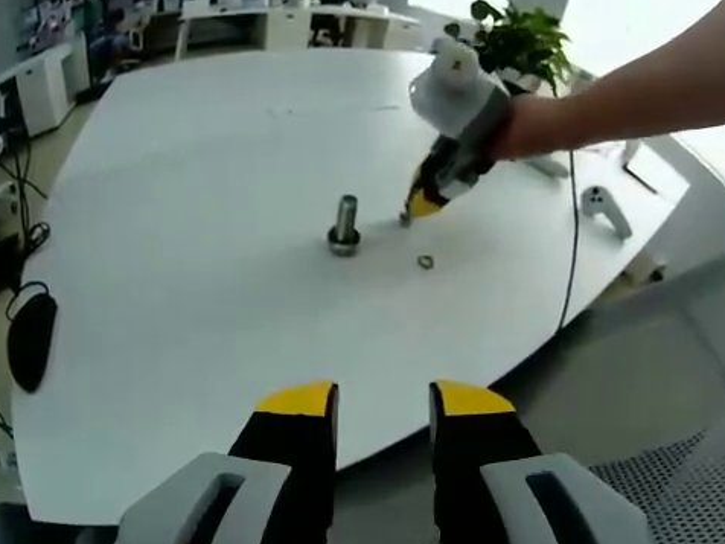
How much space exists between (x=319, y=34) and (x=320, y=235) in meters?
3.736

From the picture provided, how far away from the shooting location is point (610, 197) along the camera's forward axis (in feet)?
1.540

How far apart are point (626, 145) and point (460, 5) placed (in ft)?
9.846

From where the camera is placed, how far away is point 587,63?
5.502 ft

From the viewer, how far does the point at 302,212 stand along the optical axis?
1.289ft

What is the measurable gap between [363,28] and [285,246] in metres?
3.558

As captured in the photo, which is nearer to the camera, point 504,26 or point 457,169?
point 457,169

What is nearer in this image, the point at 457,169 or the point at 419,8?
the point at 457,169

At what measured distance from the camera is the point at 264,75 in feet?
2.330

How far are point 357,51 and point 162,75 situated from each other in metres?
0.717

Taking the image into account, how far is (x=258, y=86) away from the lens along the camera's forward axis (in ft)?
2.145

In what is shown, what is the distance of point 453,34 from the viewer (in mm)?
789

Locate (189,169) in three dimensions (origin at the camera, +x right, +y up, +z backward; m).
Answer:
(-0.262, 0.146, -0.418)

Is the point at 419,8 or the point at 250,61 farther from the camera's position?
the point at 419,8

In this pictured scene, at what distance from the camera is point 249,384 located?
25.2 cm

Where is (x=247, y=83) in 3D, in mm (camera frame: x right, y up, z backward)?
(-294, 459, -666)

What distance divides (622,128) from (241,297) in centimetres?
38.8

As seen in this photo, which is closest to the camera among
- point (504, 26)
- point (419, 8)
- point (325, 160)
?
point (325, 160)

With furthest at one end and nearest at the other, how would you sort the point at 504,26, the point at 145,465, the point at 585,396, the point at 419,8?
the point at 419,8, the point at 504,26, the point at 585,396, the point at 145,465

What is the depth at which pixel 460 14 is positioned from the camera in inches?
103.26

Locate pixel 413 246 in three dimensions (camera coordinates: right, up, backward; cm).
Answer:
(6.1, 3.1, -38.3)

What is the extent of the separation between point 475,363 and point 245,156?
0.428 m

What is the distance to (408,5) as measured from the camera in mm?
3050
